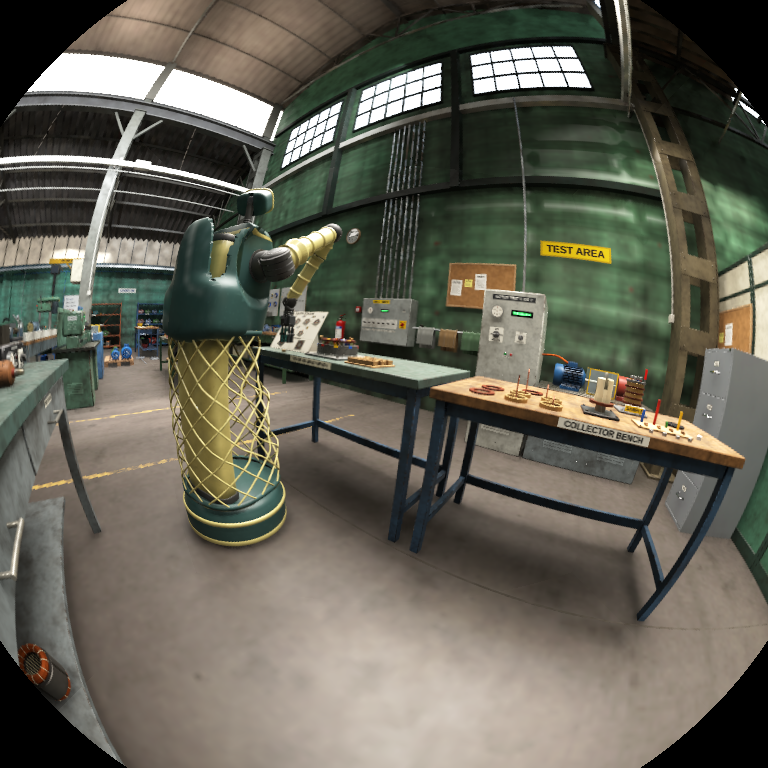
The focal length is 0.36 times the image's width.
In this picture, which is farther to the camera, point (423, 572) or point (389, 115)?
point (389, 115)

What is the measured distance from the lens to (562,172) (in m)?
2.303

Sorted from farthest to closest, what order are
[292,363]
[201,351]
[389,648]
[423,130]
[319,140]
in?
[319,140] > [423,130] > [292,363] > [201,351] > [389,648]

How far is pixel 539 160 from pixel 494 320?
2575mm

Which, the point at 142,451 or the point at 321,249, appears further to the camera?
the point at 142,451

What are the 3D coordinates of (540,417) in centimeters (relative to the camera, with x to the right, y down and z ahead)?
(50.9, 10.9, 80.3)

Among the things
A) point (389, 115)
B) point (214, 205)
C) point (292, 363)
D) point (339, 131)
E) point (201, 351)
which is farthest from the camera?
point (214, 205)

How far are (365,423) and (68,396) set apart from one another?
3.785m

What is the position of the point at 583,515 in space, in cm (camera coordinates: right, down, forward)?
(113.1, 74.5, 117.0)

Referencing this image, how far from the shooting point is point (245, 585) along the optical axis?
0.821 m

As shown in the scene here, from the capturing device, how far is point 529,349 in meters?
2.275

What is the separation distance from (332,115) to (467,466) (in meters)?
7.556

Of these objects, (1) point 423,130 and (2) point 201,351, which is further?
(1) point 423,130

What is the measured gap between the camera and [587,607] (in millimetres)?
703

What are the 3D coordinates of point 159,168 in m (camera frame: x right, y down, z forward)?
(-5.041, -4.839, 3.402)

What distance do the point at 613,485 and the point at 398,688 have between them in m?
2.375

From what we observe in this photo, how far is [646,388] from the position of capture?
2.141 meters

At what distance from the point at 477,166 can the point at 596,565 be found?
451.5cm

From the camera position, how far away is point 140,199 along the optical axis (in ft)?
17.522

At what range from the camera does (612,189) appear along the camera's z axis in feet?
6.328

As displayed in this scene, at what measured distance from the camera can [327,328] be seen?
484.2 cm

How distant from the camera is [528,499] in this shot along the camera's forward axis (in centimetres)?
137.0

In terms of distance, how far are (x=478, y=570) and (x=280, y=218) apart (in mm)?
7239
